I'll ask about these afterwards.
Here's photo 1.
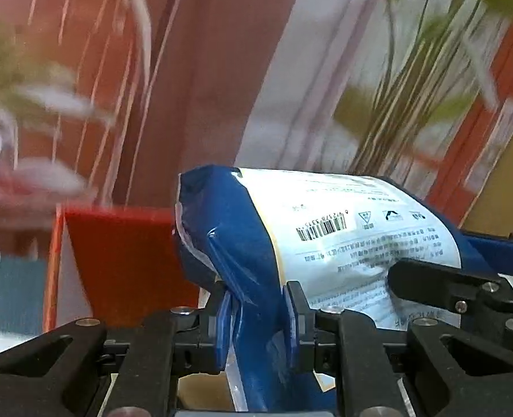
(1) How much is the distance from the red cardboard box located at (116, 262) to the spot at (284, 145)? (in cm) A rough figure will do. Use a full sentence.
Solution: The estimated distance from the spot at (284, 145) to the red cardboard box located at (116, 262) is 27 cm.
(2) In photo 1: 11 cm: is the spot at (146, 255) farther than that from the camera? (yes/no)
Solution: yes
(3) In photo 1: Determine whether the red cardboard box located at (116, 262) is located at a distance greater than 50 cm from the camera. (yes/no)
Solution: no
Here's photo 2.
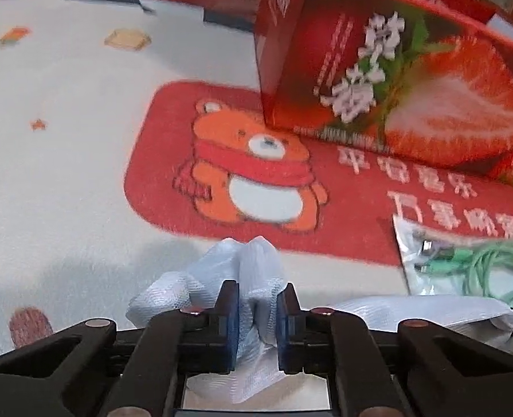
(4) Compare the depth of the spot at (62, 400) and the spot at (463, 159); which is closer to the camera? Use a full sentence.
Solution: Between the spot at (62, 400) and the spot at (463, 159), the one more in the foreground is the spot at (62, 400).
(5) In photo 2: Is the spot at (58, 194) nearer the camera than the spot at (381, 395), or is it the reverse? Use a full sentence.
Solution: Of the spot at (58, 194) and the spot at (381, 395), the lower depth value goes to the spot at (381, 395).
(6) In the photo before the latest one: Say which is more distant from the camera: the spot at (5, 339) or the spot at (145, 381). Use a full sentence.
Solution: Of the spot at (5, 339) and the spot at (145, 381), the more remote from the camera is the spot at (5, 339).
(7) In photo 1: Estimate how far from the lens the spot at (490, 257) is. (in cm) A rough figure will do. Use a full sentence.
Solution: From the lens, the spot at (490, 257) is about 18 cm away.
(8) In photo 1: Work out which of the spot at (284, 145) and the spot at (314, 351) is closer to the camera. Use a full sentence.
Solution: Looking at the spot at (284, 145) and the spot at (314, 351), the camera sits closer to the spot at (314, 351).
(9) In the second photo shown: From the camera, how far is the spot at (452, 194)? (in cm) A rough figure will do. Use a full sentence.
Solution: The spot at (452, 194) sits 33 cm from the camera.
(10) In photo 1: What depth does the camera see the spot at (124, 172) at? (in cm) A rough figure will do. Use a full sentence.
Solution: The spot at (124, 172) has a depth from the camera of 46 cm.
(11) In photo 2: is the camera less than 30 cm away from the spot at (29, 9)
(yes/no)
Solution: no
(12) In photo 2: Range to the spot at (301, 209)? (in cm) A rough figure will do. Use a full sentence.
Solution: The depth of the spot at (301, 209) is 27 cm.
